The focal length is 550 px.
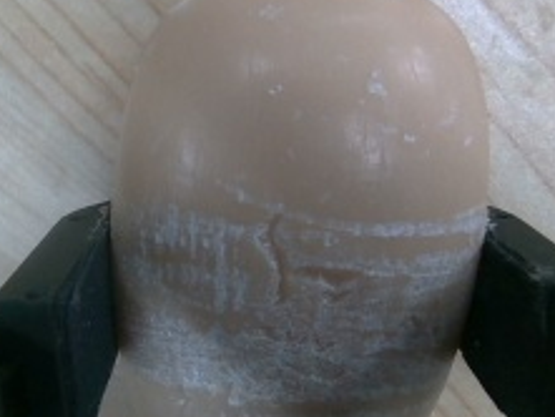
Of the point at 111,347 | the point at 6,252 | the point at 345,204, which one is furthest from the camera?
the point at 6,252

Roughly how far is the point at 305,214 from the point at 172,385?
34 mm

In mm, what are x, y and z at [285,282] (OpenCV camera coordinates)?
(1, 9, 63)

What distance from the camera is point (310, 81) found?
5.8 cm

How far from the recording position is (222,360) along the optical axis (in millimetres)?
72

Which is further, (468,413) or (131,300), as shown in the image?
(468,413)

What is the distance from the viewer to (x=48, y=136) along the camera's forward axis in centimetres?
9.7

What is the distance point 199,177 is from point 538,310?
0.044 m

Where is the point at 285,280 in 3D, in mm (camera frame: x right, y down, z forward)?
(1, 8, 63)

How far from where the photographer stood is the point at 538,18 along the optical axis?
3.61 inches

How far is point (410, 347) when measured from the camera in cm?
6.9

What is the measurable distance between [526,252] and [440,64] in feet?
0.092

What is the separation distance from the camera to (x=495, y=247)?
7.5cm

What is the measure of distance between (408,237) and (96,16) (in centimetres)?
6.4

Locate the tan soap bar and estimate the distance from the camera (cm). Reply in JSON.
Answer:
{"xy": [300, 234], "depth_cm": 6.1}

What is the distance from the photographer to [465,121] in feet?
0.207

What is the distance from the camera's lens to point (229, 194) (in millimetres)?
61

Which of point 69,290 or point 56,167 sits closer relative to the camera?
point 69,290
